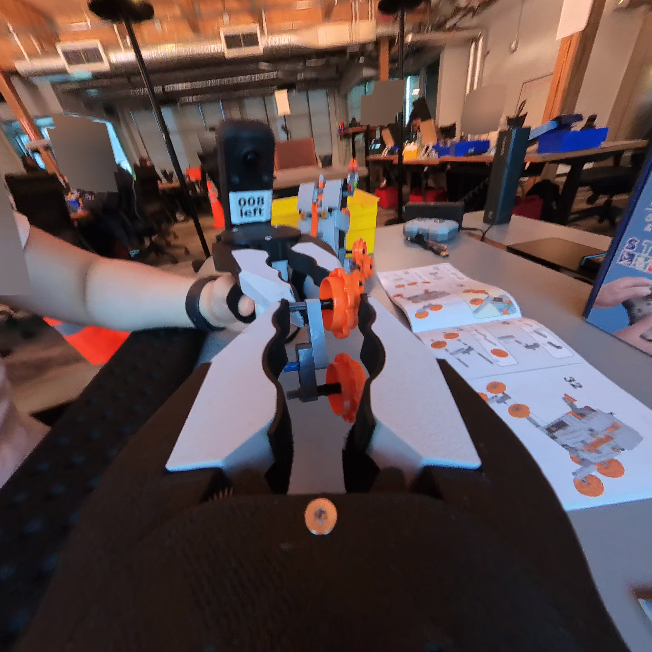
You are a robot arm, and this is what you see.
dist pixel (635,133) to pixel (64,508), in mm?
It comes to 7986 millimetres.
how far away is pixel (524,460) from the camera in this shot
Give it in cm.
The camera is 6.3 centimetres from pixel (524,460).
